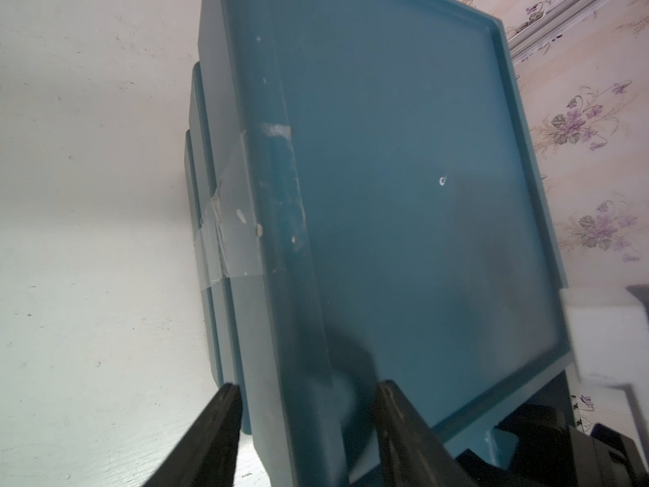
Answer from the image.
gripper-frame offset to the teal plastic drawer casing at x=410, y=189?
1) right 4.8 cm / down 4.9 cm / forward 6.5 cm
2) left 4.8 cm / down 4.9 cm / forward 6.5 cm
3) right 4.8 cm / up 4.9 cm / forward 6.5 cm
4) left 4.8 cm / up 4.9 cm / forward 6.5 cm

3

